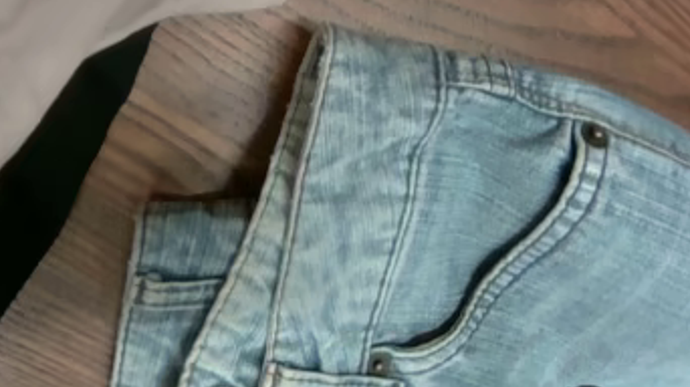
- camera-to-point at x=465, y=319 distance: 24.7 cm
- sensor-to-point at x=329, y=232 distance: 21.6 cm
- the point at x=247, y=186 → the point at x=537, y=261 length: 10.5 cm
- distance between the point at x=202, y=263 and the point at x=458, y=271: 9.0 cm
